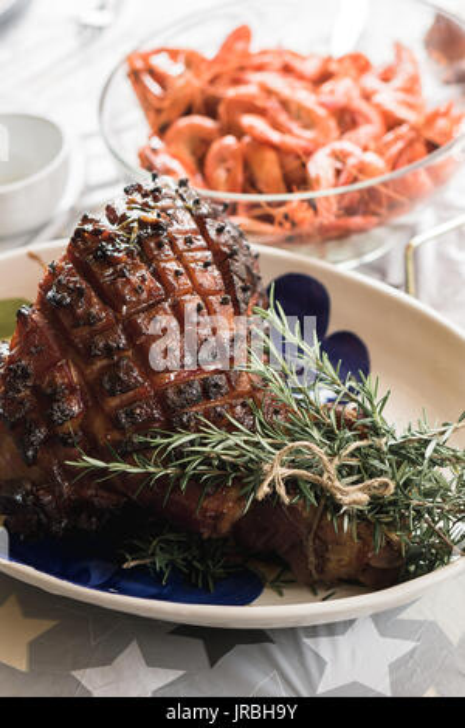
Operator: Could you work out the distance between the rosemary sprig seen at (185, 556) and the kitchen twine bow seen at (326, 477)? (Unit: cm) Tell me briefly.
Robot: approx 11.3 centimeters
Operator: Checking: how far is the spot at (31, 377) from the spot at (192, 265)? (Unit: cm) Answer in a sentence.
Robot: They're about 12.2 centimeters apart.
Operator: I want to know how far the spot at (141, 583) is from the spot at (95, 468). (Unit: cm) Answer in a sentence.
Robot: I get 7.6 centimeters.
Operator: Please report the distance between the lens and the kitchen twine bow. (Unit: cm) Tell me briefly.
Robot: Looks like 78.6 centimeters.
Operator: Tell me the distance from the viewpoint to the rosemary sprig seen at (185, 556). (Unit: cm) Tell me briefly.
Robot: Close to 84.3 centimeters.
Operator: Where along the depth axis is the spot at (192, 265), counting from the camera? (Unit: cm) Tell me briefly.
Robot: Close to 85.7 centimeters.
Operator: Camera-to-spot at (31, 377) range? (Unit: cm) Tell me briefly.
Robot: About 83.1 centimeters.
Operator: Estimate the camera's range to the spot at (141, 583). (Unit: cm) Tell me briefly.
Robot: Maybe 83.9 centimeters.
